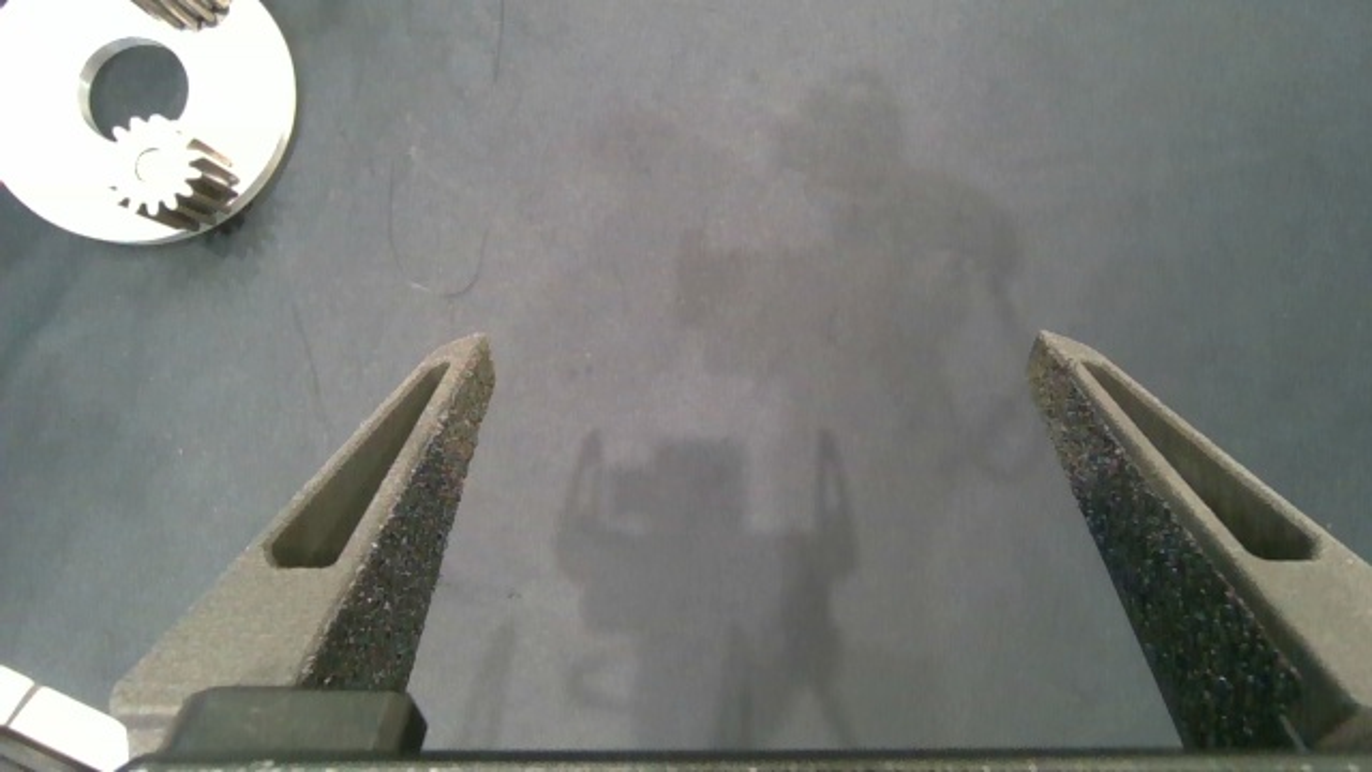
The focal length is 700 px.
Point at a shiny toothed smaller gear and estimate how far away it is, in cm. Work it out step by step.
Location: (179, 183)
Edge pixels: (146, 218), (190, 138)
Span in pixels = √((190 − 146)² + (218 − 138)²) = 91 px
Physical span ≈ 3.9 cm
Distance from the camera = focal length × physical span ÷ span in pixels = 700 × 3.9 ÷ 91 = 30.0 cm
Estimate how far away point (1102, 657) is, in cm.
31.6
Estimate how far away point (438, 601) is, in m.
0.31
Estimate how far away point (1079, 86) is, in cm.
33.4
